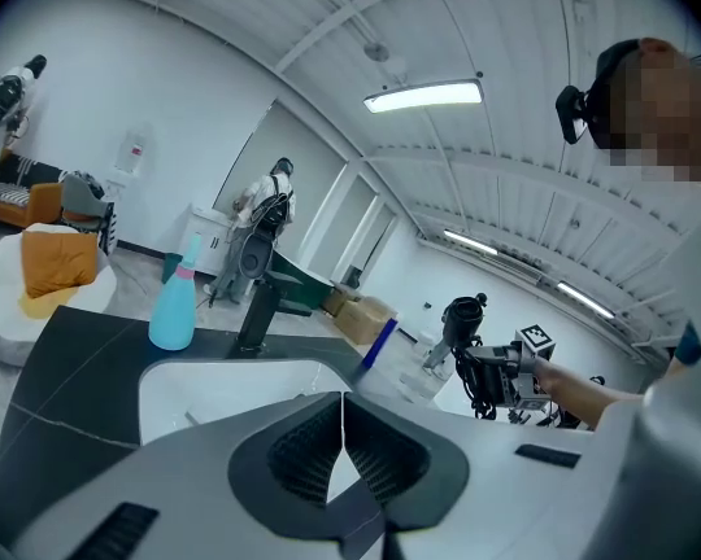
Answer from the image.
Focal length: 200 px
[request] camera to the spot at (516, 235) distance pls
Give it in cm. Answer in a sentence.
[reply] That's 310 cm.
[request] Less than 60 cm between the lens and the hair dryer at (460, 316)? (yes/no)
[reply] yes
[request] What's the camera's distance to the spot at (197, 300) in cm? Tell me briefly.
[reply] Looks like 174 cm.
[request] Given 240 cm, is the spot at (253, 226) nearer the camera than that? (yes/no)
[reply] yes
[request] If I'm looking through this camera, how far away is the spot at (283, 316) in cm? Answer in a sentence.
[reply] I'd estimate 253 cm.
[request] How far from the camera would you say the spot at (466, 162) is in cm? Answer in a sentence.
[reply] It's roughly 209 cm from the lens.
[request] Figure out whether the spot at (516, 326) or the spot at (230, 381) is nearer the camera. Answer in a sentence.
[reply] That would be the spot at (230, 381).
